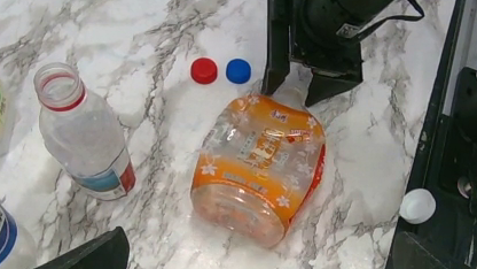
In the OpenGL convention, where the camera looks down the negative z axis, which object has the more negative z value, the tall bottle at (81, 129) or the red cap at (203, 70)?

the red cap

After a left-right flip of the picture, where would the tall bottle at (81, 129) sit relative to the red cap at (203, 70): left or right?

right

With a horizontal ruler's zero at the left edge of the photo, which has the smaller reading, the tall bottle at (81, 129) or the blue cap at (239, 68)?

the tall bottle

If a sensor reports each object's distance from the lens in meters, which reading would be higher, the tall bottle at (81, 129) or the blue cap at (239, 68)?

the blue cap

